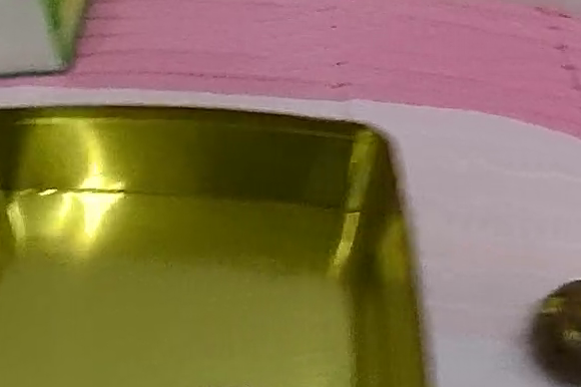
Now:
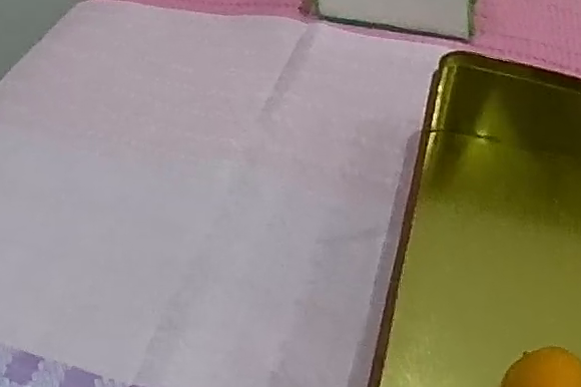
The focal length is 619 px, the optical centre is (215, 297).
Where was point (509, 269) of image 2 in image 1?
[25, 347]
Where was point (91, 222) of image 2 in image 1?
out of view
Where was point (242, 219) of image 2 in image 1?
out of view
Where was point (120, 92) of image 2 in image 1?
out of view
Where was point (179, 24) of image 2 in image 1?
out of view
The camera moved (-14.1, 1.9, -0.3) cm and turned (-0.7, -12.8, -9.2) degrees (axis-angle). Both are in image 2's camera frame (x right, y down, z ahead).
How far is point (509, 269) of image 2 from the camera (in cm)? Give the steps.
Same point in image 1: (25, 347)
Lens distortion: too large to triangulate
Depth by eye ≈ 23.0 cm
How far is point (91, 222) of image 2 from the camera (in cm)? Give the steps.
Same point in image 1: out of view, so can't triangulate
Depth by eye ≈ 26.4 cm
